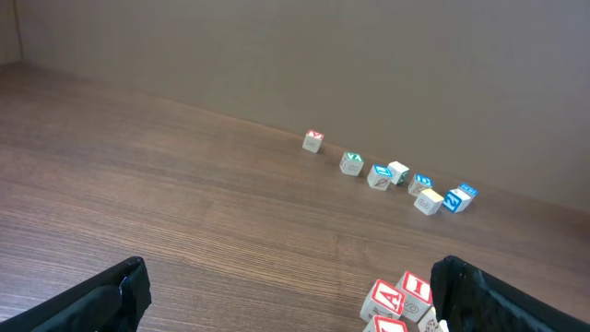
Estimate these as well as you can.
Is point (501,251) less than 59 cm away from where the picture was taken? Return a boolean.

True

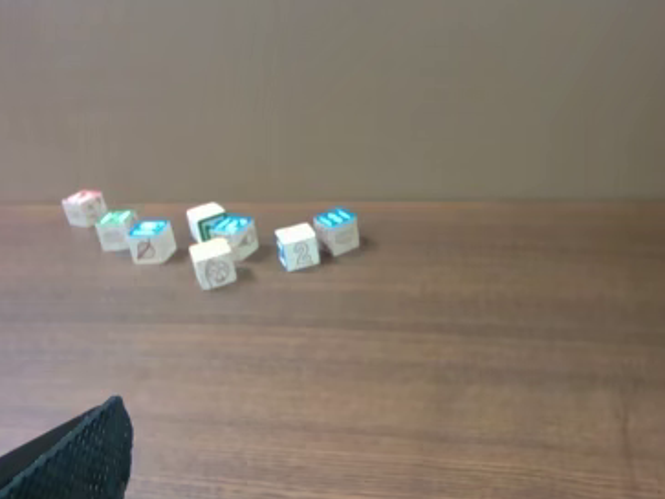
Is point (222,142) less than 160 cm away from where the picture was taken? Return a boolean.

True

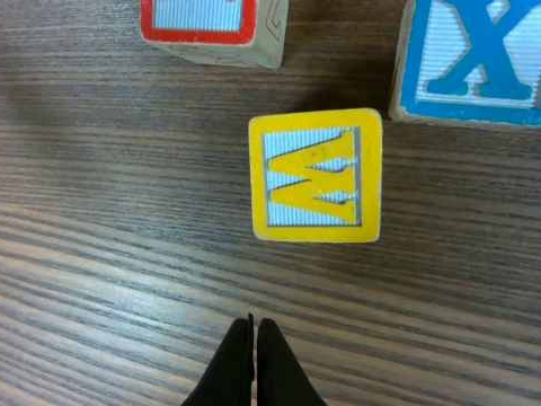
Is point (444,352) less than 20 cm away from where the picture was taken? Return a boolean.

True

